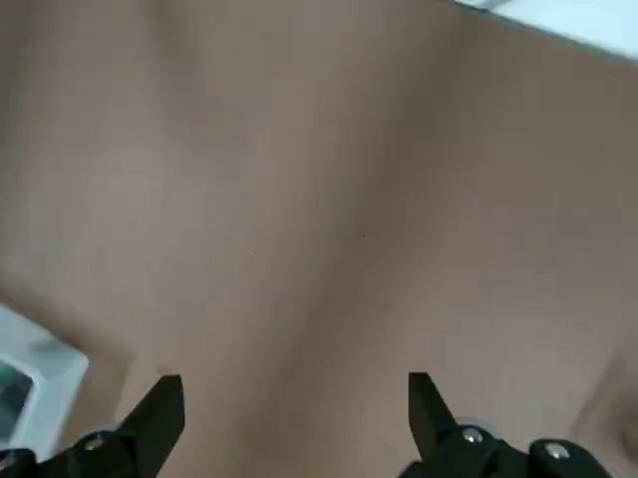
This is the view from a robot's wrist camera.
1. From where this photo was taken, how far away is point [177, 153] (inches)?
Roughly 21.7 inches.
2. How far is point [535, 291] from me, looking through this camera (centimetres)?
I'd estimate 46.8 centimetres.
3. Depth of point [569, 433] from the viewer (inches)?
18.6 inches from the camera.
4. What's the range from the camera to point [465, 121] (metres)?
I'd say 0.470 metres.
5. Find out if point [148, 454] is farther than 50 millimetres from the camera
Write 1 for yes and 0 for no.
1
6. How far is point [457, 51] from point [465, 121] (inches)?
My estimate is 3.4 inches.
